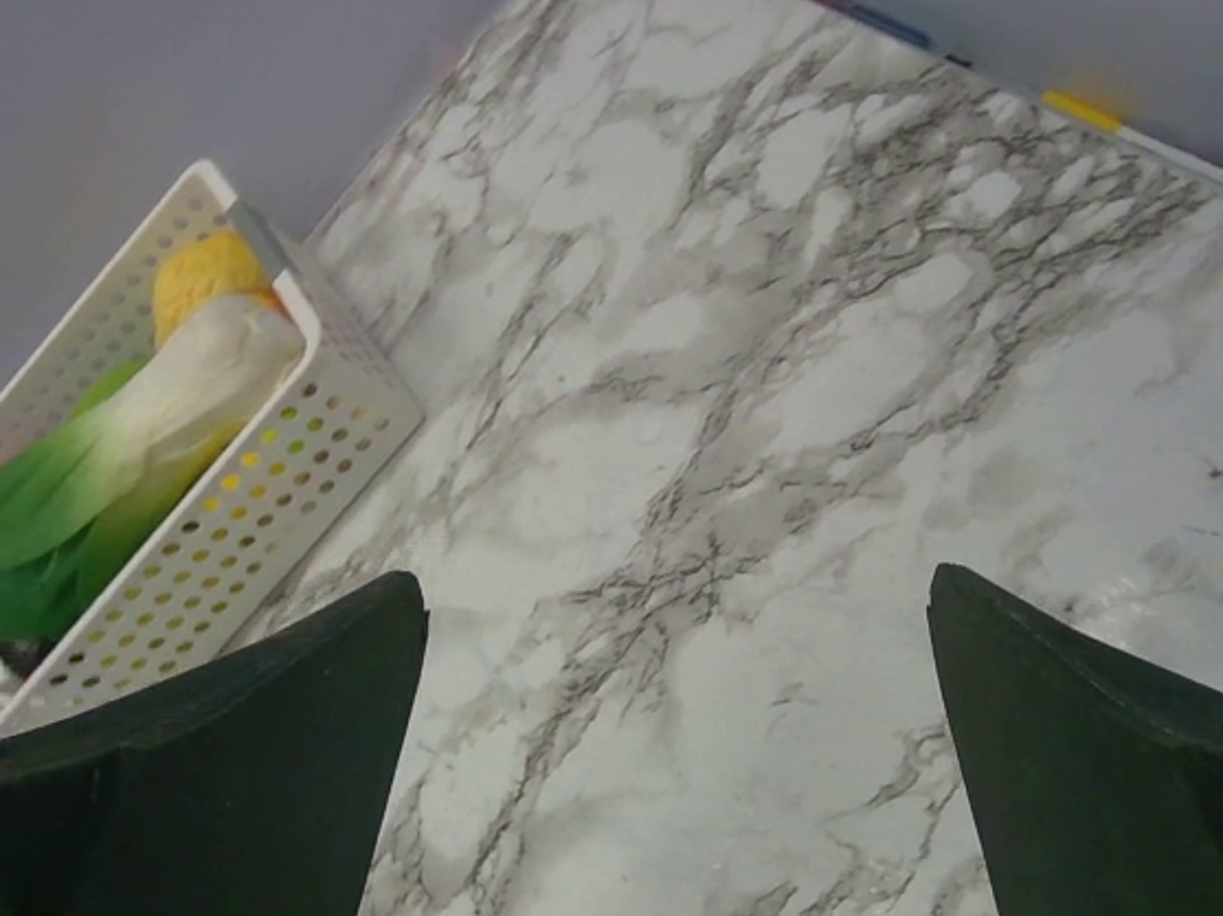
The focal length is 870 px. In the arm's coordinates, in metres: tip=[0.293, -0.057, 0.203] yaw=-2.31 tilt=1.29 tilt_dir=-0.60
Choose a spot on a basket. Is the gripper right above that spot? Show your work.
Basket: at (244, 517)
Where the gripper would land: (933, 711)
Offset right in the picture: about -0.317 m
Offset up in the picture: about 0.109 m
Picture right, in the arm's axes = (cos(yaw), sin(yaw)) = (cos(-2.31), sin(-2.31)) = (-0.674, -0.739)
Picture up, in the arm's axes = (-sin(yaw), cos(yaw)) = (0.739, -0.674)
Move = offset right * picture right + offset up * picture up = -0.317 * (-0.674, -0.739) + 0.109 * (0.739, -0.674) = (0.294, 0.161) m
New position = tip + move = (0.293, -0.057) + (0.294, 0.161) = (0.587, 0.104) m
Length of the move = sqrt(0.294^2 + 0.161^2) = 0.335 m
Lined up (within 0.02 m)? 0.335 >= 0.02, so no
